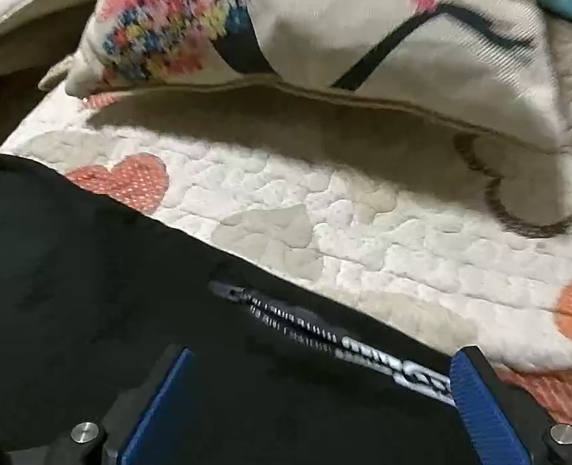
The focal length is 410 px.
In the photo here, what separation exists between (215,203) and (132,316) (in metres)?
0.098

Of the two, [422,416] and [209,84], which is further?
[209,84]

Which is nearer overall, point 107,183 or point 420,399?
point 420,399

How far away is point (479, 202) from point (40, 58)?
54.5cm

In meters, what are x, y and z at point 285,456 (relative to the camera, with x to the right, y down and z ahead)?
(-0.002, 0.106, 0.172)

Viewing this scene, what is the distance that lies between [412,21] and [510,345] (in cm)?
18.4

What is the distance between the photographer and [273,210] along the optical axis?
0.269 metres

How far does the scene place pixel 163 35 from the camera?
251 mm

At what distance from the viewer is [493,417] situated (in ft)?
0.254

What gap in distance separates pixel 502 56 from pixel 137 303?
0.253 m

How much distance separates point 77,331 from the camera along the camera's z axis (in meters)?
0.214

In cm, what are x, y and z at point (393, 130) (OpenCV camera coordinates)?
(8.0, -7.8, 29.3)

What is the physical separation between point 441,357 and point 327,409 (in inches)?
2.46

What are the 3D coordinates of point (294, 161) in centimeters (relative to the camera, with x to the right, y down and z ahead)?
(0.6, -5.1, 28.9)

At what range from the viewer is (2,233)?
253mm

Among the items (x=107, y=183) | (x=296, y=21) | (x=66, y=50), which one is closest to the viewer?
(x=296, y=21)

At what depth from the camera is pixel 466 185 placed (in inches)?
10.41

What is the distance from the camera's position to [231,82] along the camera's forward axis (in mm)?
266

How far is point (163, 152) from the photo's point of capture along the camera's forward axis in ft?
0.993

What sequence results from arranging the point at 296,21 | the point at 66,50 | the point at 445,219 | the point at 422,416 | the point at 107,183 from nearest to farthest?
1. the point at 422,416
2. the point at 296,21
3. the point at 445,219
4. the point at 107,183
5. the point at 66,50

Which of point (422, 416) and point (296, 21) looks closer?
point (422, 416)

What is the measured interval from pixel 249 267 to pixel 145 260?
6.4cm

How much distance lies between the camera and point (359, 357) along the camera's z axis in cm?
19.0
